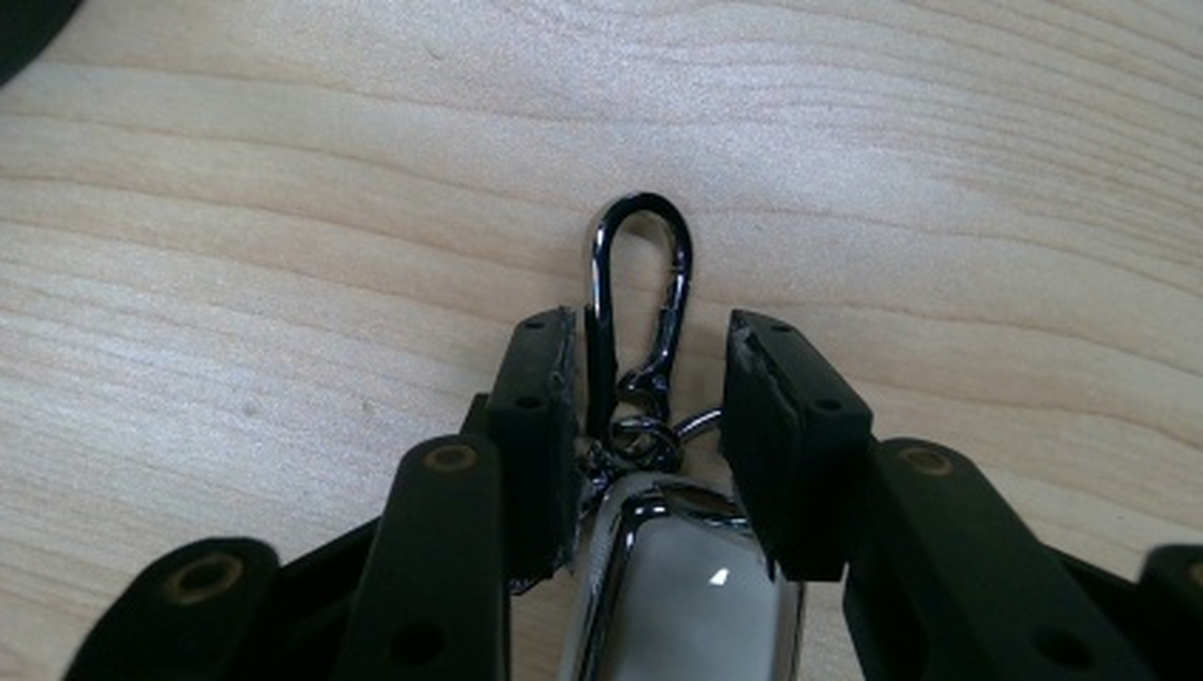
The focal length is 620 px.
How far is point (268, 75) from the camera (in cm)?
10.3
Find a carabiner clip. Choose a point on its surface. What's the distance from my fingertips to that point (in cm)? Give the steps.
Where the fingertips would meet: pixel (649, 376), depth ≈ 11.2 cm
Carabiner clip: pixel (645, 387), depth ≈ 10.6 cm
Ahead = object depth - fingertip depth = 10.6 - 11.2 = -0.6 cm
Right of the fingertips ≈ -0.1 cm
Down from the fingertips ≈ 0.2 cm
Distance = √(ahead² + right² + down²) = √((-0.6)² + (-0.1)² + 0.2²) = 0.6 cm
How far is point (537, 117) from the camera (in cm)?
10.7
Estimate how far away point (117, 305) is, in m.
0.10
